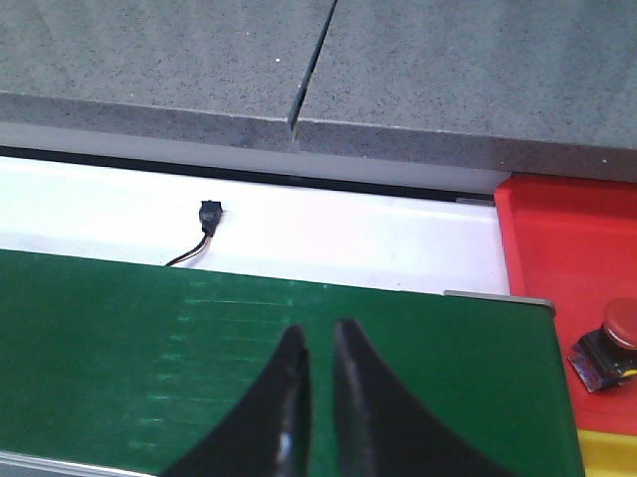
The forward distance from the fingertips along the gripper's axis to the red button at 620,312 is 20.6 cm.
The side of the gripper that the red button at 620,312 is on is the right.
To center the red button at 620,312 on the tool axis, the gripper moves 20.8 cm right and 10.6 cm down.
